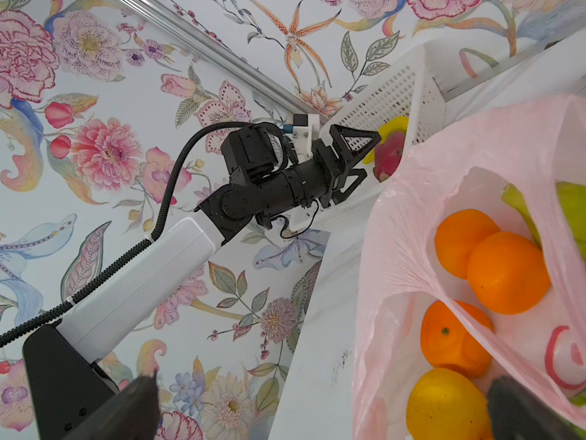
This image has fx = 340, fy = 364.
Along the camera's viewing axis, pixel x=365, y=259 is 27.9 cm out.
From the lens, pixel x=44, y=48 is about 65.7 cm away.
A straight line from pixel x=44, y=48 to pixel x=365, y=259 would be 72.1 cm long.
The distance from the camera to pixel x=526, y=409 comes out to 7.8 cm.
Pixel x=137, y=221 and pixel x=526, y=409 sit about 71.3 cm from each other.
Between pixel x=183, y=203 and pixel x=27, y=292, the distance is 28.7 cm.
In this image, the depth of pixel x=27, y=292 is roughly 61.0 cm.
